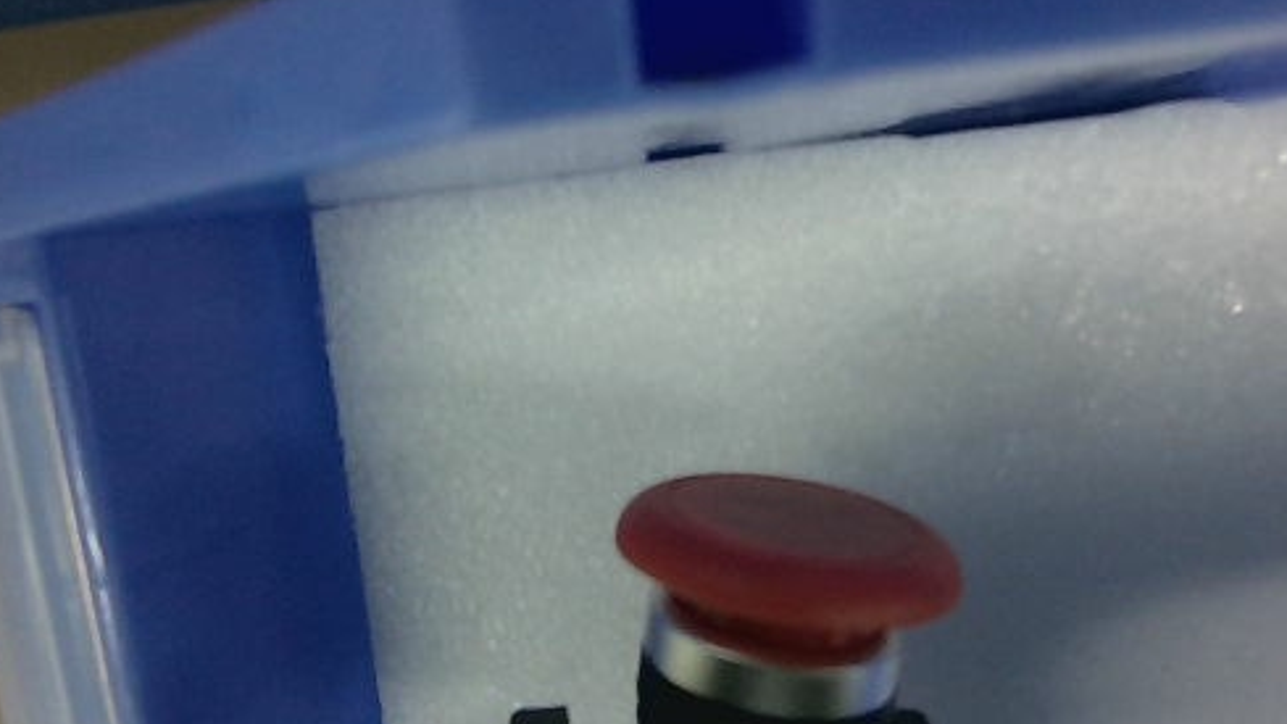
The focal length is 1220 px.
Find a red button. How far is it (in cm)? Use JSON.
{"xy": [790, 569], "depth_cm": 13.7}
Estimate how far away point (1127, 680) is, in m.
0.188
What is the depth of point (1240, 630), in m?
0.187
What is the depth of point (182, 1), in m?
0.206
